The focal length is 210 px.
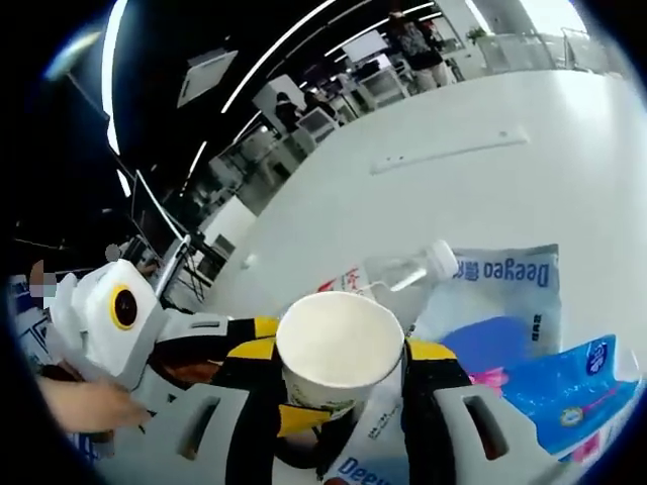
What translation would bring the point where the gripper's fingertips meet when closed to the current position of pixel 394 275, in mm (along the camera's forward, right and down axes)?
(24, 30, -34)

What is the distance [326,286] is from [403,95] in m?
2.62

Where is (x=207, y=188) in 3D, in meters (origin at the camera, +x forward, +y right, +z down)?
(4.310, -3.108, -1.398)

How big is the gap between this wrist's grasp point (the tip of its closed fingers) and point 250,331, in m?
0.07

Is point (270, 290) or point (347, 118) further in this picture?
point (347, 118)

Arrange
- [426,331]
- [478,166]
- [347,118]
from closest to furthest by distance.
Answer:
1. [426,331]
2. [478,166]
3. [347,118]

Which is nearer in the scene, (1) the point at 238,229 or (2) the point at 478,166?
(2) the point at 478,166

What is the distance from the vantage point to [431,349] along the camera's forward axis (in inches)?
3.42

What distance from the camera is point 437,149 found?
1.036 feet

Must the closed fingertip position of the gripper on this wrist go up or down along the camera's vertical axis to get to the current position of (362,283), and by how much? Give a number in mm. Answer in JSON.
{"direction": "up", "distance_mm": 28}

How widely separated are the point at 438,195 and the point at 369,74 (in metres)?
2.59

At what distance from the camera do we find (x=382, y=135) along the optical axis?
0.51 m

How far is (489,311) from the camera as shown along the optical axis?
0.12 metres

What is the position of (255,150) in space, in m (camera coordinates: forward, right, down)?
(4.466, -1.961, -2.310)

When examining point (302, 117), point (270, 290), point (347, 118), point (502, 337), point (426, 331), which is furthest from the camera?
point (347, 118)

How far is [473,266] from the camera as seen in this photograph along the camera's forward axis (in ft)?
0.49

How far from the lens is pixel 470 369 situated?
0.10 meters

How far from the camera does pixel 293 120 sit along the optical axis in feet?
9.04

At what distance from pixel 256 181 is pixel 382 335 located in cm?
503.9

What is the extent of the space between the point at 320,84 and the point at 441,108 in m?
3.36

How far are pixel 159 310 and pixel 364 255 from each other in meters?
0.22

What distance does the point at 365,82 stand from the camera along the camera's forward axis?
1917 mm

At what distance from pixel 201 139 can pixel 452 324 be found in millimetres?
5682

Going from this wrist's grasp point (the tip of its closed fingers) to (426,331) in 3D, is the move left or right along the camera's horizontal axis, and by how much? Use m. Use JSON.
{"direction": "right", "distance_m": 0.056}

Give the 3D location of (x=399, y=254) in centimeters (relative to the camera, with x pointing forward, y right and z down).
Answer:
(22.5, 6.8, 0.8)

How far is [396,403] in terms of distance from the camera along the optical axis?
11.7 centimetres

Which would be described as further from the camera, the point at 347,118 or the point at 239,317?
the point at 347,118
